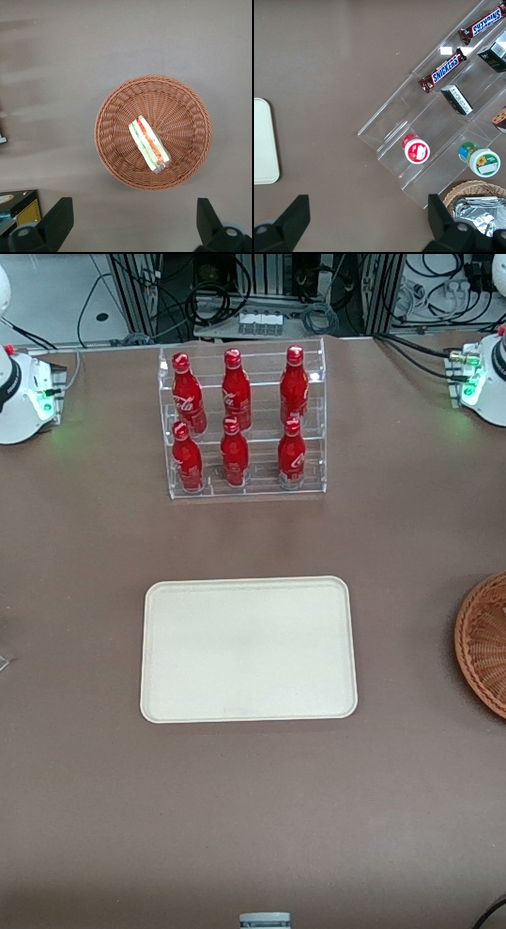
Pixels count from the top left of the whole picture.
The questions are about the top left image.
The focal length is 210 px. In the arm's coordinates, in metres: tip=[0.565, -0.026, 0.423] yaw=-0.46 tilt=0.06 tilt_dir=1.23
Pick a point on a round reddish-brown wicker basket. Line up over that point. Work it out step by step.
Round reddish-brown wicker basket: at (113, 147)
Spot straight below the gripper: (147, 139)
Gap right in the image ≈ -0.093 m
Gap up in the image ≈ -0.028 m
Image right, in the arm's axes = (cos(yaw), sin(yaw)) = (cos(-0.46), sin(-0.46)) = (0.896, -0.444)
Image up, in the arm's axes = (-sin(yaw), cos(yaw)) = (0.444, 0.896)
Move = gap right × image right + gap up × image up = -0.093 × (0.896, -0.444) + (-0.028) × (0.444, 0.896) = (-0.096, 0.016) m
New position = tip + move = (0.565, -0.026) + (-0.096, 0.016) = (0.469, -0.010) m
Distance to move = √((-0.096)² + 0.016²) = 0.097 m
Lined up to begin with (within 0.02 m)? 0.097 ≥ 0.02, so no
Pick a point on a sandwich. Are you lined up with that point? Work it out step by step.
Sandwich: at (149, 143)
Spot straight below the gripper: (147, 139)
Gap right in the image ≈ 0.007 m
Gap up in the image ≈ -0.007 m
Image right, in the arm's axes = (cos(yaw), sin(yaw)) = (cos(-0.46), sin(-0.46)) = (0.896, -0.444)
Image up, in the arm's axes = (-sin(yaw), cos(yaw)) = (0.444, 0.896)
Move = gap right × image right + gap up × image up = 0.007 × (0.896, -0.444) + (-0.007) × (0.444, 0.896) = (0.003, -0.009) m
New position = tip + move = (0.565, -0.026) + (0.003, -0.009) = (0.568, -0.035) m
Distance to move = √(0.003² + (-0.009)²) = 0.009 m
Lined up (within 0.02 m)? 0.009 < 0.02, so yes
